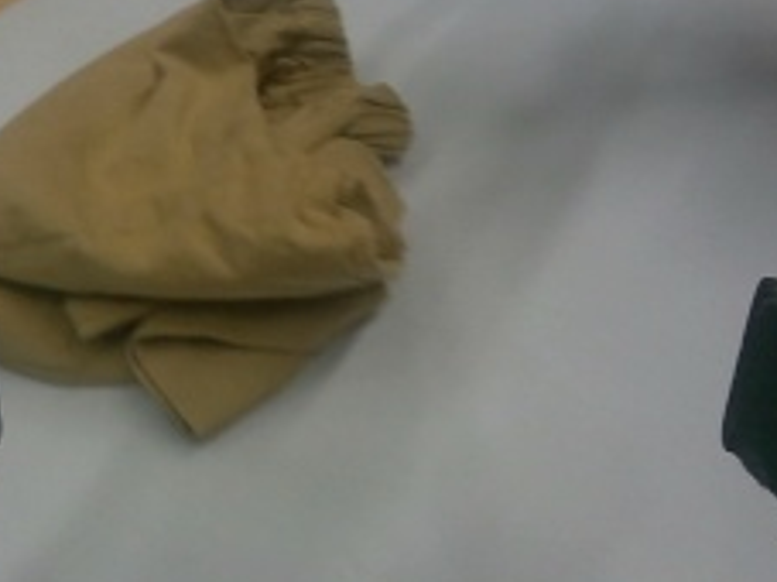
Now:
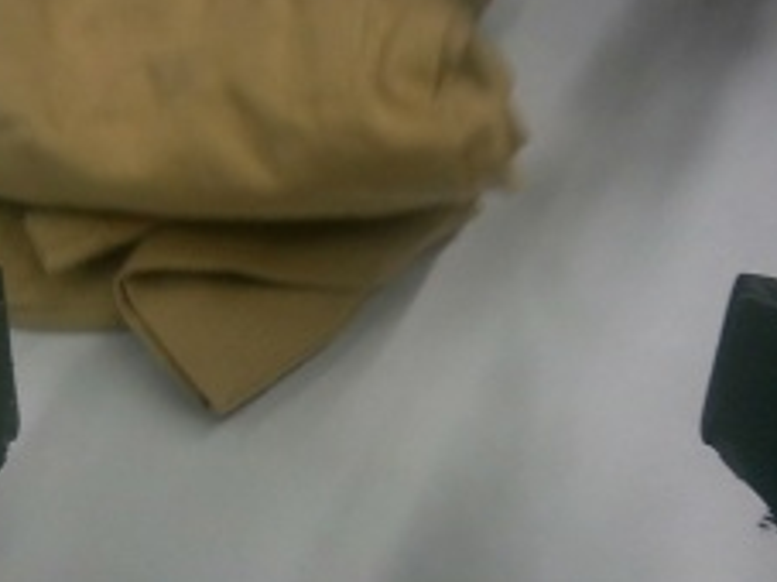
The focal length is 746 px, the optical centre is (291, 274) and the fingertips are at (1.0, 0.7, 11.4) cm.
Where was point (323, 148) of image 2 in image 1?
[263, 251]
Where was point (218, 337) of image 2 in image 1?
[199, 384]
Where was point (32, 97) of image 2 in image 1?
[75, 220]
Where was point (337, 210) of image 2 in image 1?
[276, 292]
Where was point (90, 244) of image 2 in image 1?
[110, 320]
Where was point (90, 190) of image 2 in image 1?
[112, 281]
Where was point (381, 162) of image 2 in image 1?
[301, 260]
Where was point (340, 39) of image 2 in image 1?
[275, 184]
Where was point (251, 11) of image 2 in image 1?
[220, 165]
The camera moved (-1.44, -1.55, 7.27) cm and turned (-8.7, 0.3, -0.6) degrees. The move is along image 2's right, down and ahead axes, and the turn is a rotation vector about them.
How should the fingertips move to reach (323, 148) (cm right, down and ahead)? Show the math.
Same point in image 1: (263, 251)
Lens distortion: small
Corrected for the turn = (263, 251) rotated by (8.7, -0.3, 0.6) degrees = (259, 136)
Disparity in x = 259 - 323 = -64 px
Pixels from centre = 259 - 291 = -32 px
Depth = (focal length * move right - pixels from centre * move ahead) / disparity = (746 * (-1.44) - (-32) * 7.27) / (-64) = (-1074.24 - (-232.64)) / (-64) = -841.6 / (-64) = 13.2 cm
Right of the camera = (x - centre x) * depth / focal length = (323 - 291) * 13.2 / 746 = 0.6 cm
Down from the camera = (y - centre y) * depth / focal length = (148 - 274) * 13.2 / 746 = -2.2 cm
Offset = (right, down, depth) - fingertips = (0.6, -2.2, 13.2) - (1.0, 0.7, 11.4) = (-0.4, -2.9, 1.8) cm
Between the fingers? no
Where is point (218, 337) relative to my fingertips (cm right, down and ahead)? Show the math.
Same point in image 1: (199, 384)
Lens distortion: small
Corrected for the turn = (199, 384) rotated by (8.7, -0.3, 0.6) degrees = (195, 269)
Disparity in y = 269 - 337 = -68 px
Pixels from centre = 269 - 274 = -5 px
Depth = (focal length * move down - pixels from centre * move ahead) / disparity = (746 * (-1.55) - (-5) * 7.27) / (-68) = (-1156.3 - (-36.35)) / (-68) = -1119.95 / (-68) = 16.5 cm
Right of the camera = (x - centre x) * depth / focal length = (218 - 291) * 16.5 / 746 = -1.6 cm
Down from the camera = (y - centre y) * depth / focal length = (337 - 274) * 16.5 / 746 = 1.4 cm
Offset = (right, down, depth) - fingertips = (-1.6, 1.4, 16.5) - (1.0, 0.7, 11.4) = (-2.6, 0.7, 5.1) cm
Between the fingers? no
